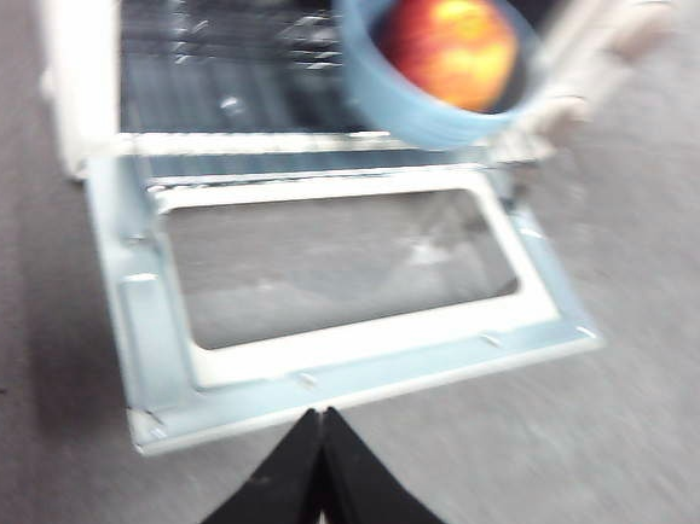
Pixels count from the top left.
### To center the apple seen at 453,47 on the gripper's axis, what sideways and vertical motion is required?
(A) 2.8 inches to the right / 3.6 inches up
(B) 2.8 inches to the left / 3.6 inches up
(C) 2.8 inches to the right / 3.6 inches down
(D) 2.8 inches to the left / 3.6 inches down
A

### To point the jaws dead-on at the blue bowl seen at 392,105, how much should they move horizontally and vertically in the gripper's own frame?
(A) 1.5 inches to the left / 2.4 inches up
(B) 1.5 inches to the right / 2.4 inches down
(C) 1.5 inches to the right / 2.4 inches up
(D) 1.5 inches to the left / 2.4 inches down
C

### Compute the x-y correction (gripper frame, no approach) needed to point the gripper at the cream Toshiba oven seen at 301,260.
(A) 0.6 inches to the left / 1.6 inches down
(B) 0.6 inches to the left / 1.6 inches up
A

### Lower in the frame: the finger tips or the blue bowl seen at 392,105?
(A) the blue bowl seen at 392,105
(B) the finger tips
B

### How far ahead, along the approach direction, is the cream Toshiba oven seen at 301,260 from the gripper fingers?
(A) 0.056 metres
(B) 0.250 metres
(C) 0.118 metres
B

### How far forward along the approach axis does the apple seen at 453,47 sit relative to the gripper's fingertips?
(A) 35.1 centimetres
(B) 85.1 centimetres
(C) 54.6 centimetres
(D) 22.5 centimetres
D

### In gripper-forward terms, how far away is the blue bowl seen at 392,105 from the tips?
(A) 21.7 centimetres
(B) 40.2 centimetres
A

